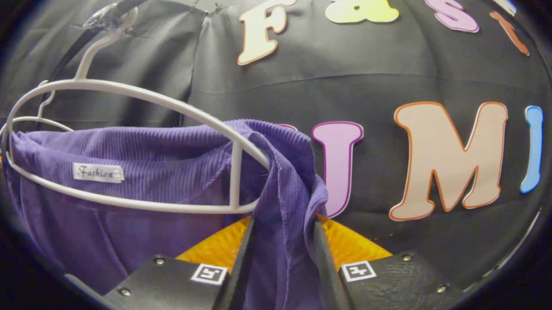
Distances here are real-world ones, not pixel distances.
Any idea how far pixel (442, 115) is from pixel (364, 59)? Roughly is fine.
Best guess: 25 cm.

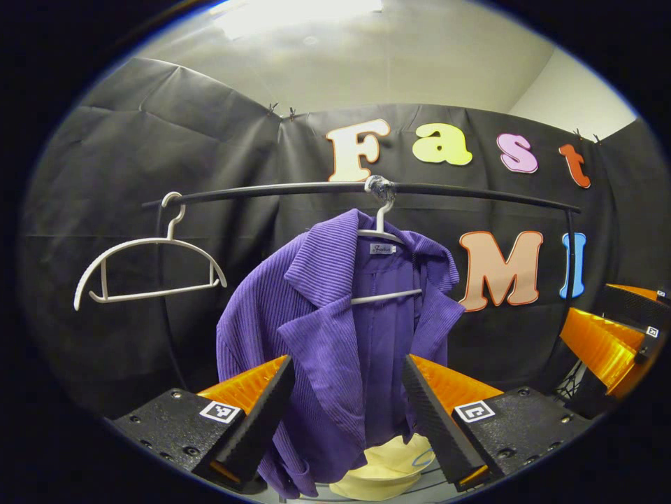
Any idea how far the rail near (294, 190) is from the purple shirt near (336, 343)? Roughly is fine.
Best guess: 23 cm.

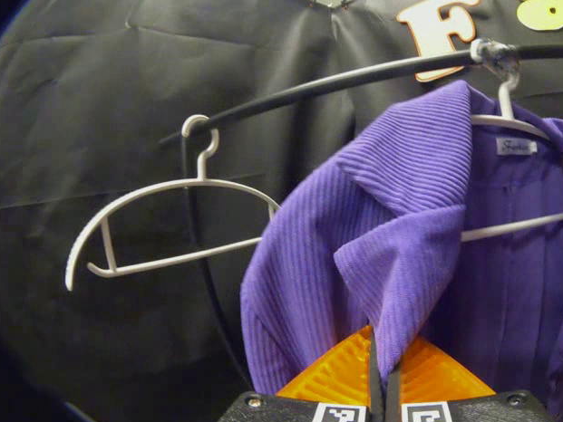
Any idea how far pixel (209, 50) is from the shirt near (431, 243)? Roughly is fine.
Best guess: 68 cm.

